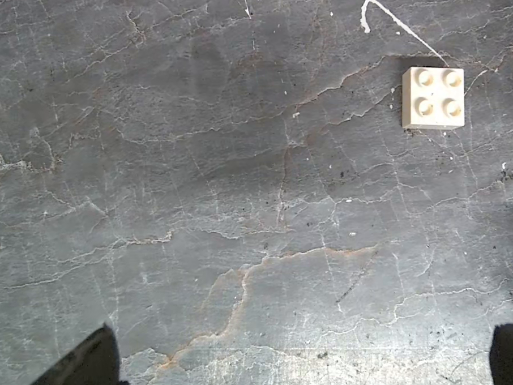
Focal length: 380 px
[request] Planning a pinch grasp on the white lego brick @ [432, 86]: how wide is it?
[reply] It measures about 35 millimetres.
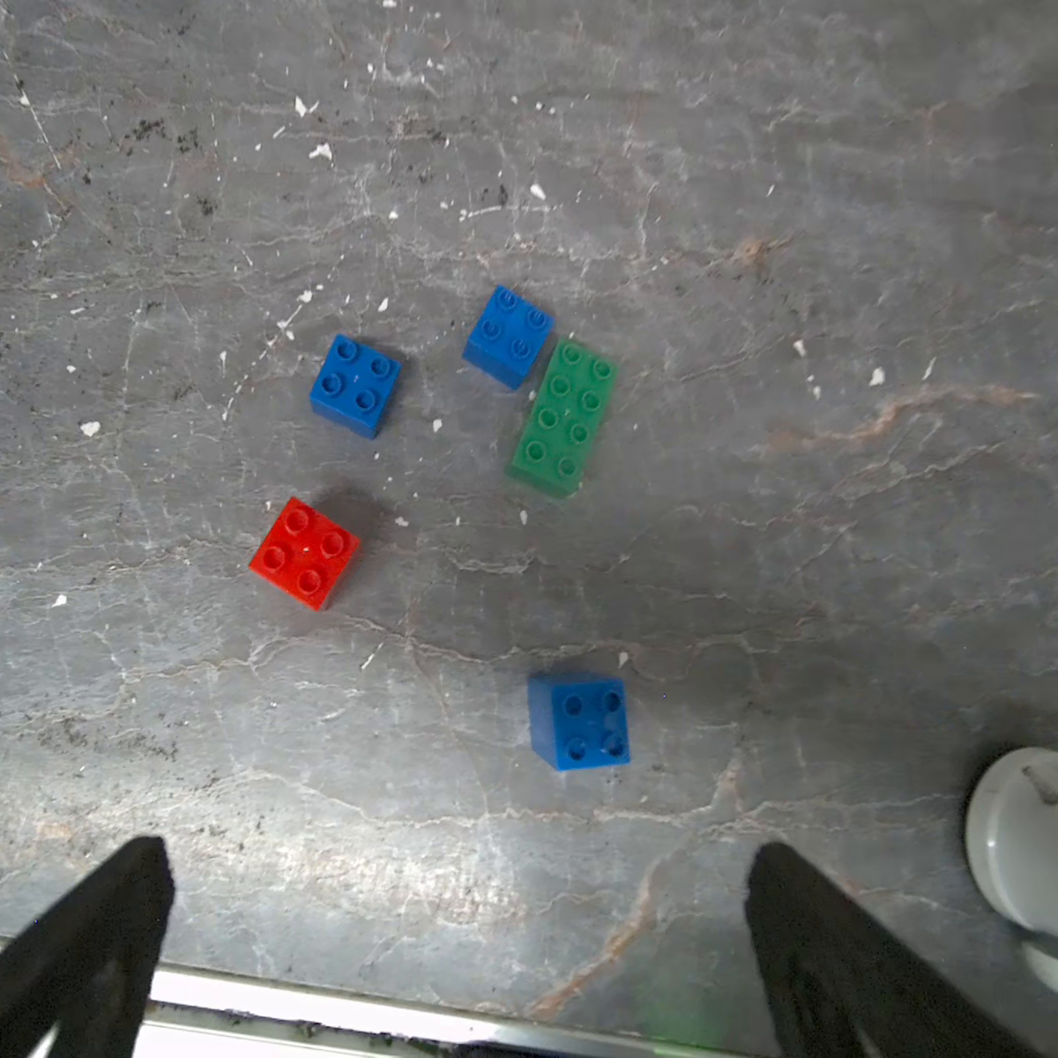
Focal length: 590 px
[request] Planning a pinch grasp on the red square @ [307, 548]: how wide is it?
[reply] It measures about 32 millimetres.
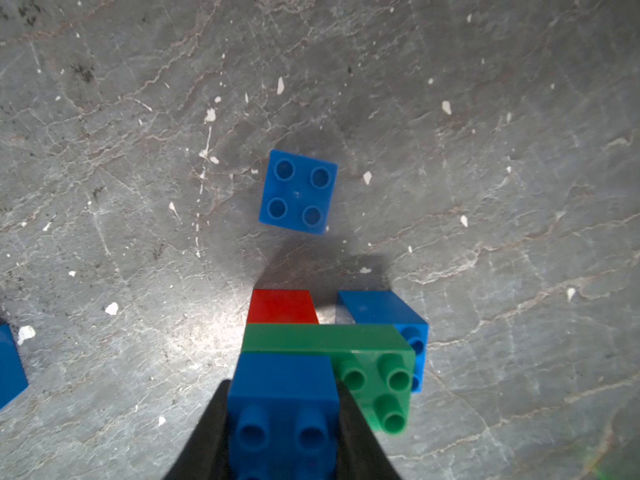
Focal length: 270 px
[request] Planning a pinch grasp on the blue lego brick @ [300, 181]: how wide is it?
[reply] It measures about 29 millimetres.
